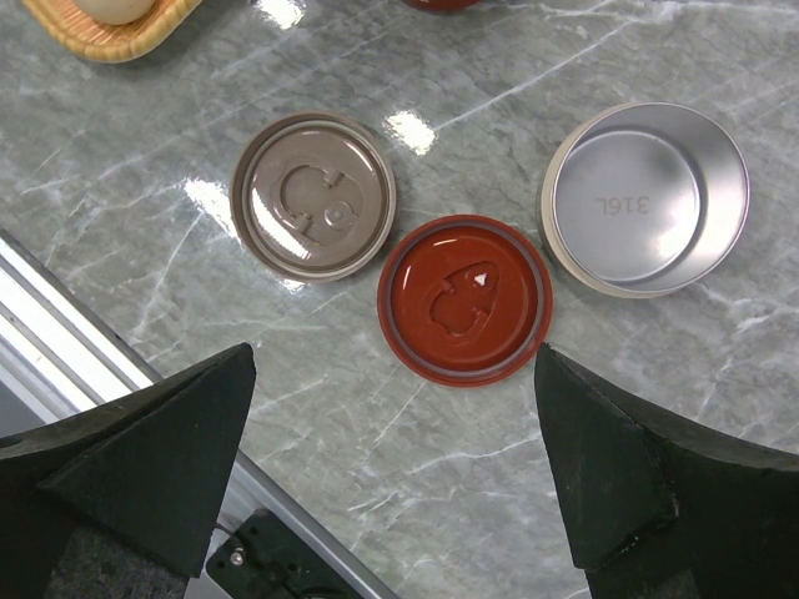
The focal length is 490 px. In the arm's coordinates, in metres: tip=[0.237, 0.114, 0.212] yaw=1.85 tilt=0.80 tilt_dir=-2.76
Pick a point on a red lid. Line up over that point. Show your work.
Red lid: at (465, 293)
Going straight down, the gripper lands at: (433, 301)
Offset right in the image ≈ 0.022 m
Offset up in the image ≈ 0.005 m
Image right, in the arm's axes = (cos(yaw), sin(yaw)) = (cos(1.85), sin(1.85)) = (-0.276, 0.961)
Image up, in the arm's axes = (-sin(yaw), cos(yaw)) = (-0.961, -0.276)
Move = offset right · image right + offset up · image up = 0.022 · (-0.276, 0.961) + 0.005 · (-0.961, -0.276) = (-0.011, 0.020) m
New position = tip + move = (0.237, 0.114) + (-0.011, 0.020) = (0.226, 0.134) m
Length of the move = √((-0.011)² + 0.020²) = 0.023 m
Lined up to begin with (within 0.02 m)? 0.023 ≥ 0.02, so no
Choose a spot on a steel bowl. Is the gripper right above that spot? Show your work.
Steel bowl: at (644, 190)
Going straight down, the gripper lands at: (433, 301)
Offset right in the image ≈ 0.140 m
Offset up in the image ≈ 0.075 m
Image right, in the arm's axes = (cos(yaw), sin(yaw)) = (cos(1.85), sin(1.85)) = (-0.276, 0.961)
Image up, in the arm's axes = (-sin(yaw), cos(yaw)) = (-0.961, -0.276)
Move = offset right · image right + offset up · image up = 0.140 · (-0.276, 0.961) + 0.075 · (-0.961, -0.276) = (-0.111, 0.114) m
New position = tip + move = (0.237, 0.114) + (-0.111, 0.114) = (0.126, 0.228) m
Length of the move = √((-0.111)² + 0.114²) = 0.159 m
Lined up (within 0.02 m)? 0.159 ≥ 0.02, so no
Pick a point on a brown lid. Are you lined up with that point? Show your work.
Brown lid: at (312, 190)
Going straight down, the gripper lands at: (433, 301)
Offset right in the image ≈ -0.086 m
Offset up in the image ≈ 0.078 m
Image right, in the arm's axes = (cos(yaw), sin(yaw)) = (cos(1.85), sin(1.85)) = (-0.276, 0.961)
Image up, in the arm's axes = (-sin(yaw), cos(yaw)) = (-0.961, -0.276)
Move = offset right · image right + offset up · image up = -0.086 · (-0.276, 0.961) + 0.078 · (-0.961, -0.276) = (-0.051, -0.104) m
New position = tip + move = (0.237, 0.114) + (-0.051, -0.104) = (0.186, 0.010) m
Length of the move = √((-0.051)² + (-0.104)²) = 0.116 m
Lined up (within 0.02 m)? 0.116 ≥ 0.02, so no
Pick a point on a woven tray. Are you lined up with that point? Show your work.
Woven tray: at (93, 40)
Going straight down, the gripper lands at: (433, 301)
Offset right in the image ≈ -0.234 m
Offset up in the image ≈ 0.181 m
Image right, in the arm's axes = (cos(yaw), sin(yaw)) = (cos(1.85), sin(1.85)) = (-0.276, 0.961)
Image up, in the arm's axes = (-sin(yaw), cos(yaw)) = (-0.961, -0.276)
Move = offset right · image right + offset up · image up = -0.234 · (-0.276, 0.961) + 0.181 · (-0.961, -0.276) = (-0.109, -0.275) m
New position = tip + move = (0.237, 0.114) + (-0.109, -0.275) = (0.128, -0.161) m
Length of the move = √((-0.109)² + (-0.275)²) = 0.296 m
Lined up (within 0.02 m)? 0.296 ≥ 0.02, so no
